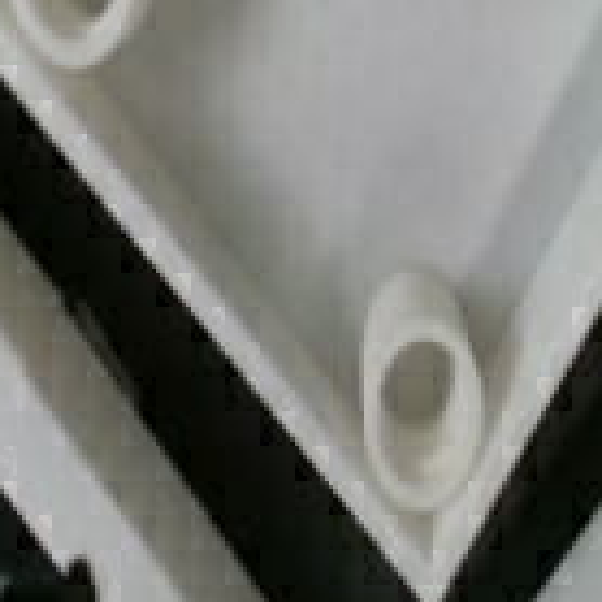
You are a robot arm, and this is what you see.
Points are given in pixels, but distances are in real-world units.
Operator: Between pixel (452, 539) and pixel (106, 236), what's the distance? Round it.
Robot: About 5 in apart.
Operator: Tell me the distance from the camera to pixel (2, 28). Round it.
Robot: 7 in from the camera.
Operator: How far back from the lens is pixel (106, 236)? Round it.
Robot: Approximately 8 in.
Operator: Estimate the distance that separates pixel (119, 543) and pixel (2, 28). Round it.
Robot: Close to 3 in.
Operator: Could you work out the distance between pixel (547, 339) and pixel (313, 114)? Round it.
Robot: 3 in or so.
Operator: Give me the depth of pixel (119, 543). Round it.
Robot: Roughly 8 in from the viewpoint.
